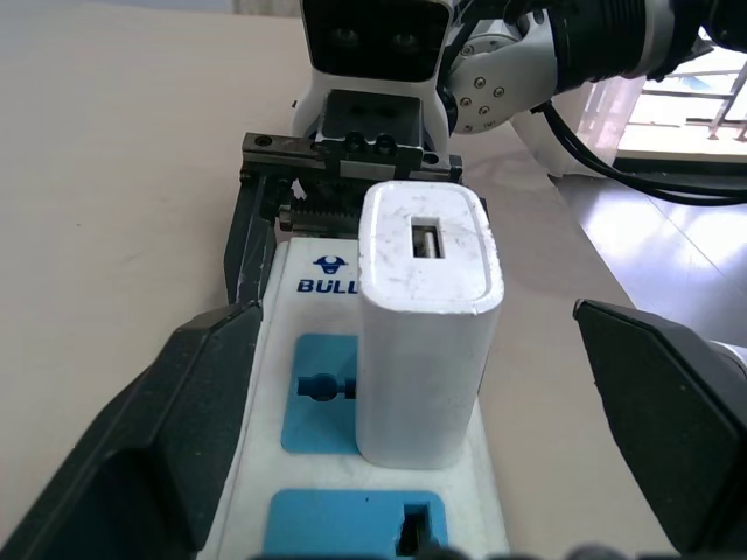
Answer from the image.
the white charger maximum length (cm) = 7
